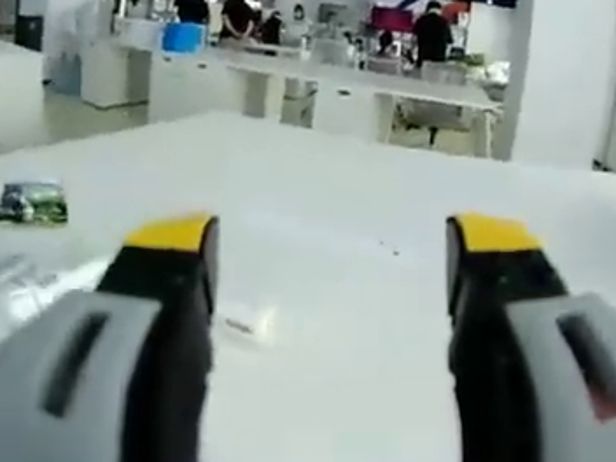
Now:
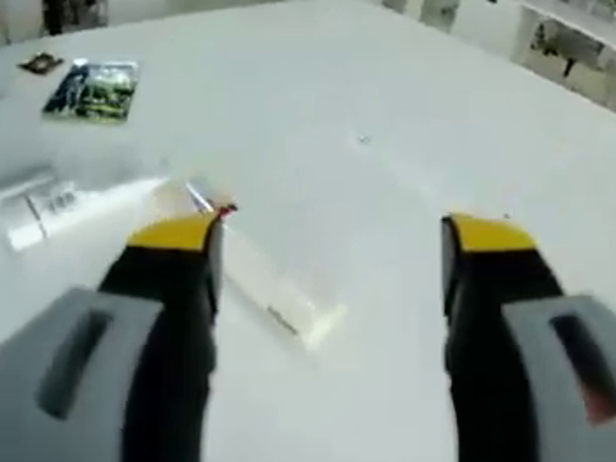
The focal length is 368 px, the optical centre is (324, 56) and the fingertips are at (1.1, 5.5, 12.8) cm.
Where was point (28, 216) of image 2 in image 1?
[23, 292]
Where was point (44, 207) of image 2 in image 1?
[35, 284]
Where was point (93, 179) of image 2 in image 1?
[65, 263]
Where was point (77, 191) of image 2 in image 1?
[57, 272]
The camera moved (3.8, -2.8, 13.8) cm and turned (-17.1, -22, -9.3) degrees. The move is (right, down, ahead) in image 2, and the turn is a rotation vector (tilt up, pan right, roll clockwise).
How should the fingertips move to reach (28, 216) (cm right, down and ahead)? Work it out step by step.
Same point in image 1: (23, 292)
Lens distortion: too large to triangulate
Estimated depth ≈ 19.9 cm
Right of the camera ≈ -23.5 cm
Down from the camera ≈ 12.7 cm
From the fingertips = (right, down, depth) - fingertips = (-23.5, 12.7, 19.9) - (1.1, 5.5, 12.8) = (-24.6, 7.2, 7.1) cm
Between the fingers? no
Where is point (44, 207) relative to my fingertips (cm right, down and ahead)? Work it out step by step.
Same point in image 1: (35, 284)
Lens distortion: too large to triangulate
Estimated depth ≈ 21.3 cm
Right of the camera ≈ -22.6 cm
Down from the camera ≈ 12.2 cm
From the fingertips = (right, down, depth) - fingertips = (-22.6, 12.2, 21.3) - (1.1, 5.5, 12.8) = (-23.7, 6.7, 8.5) cm
Between the fingers? no
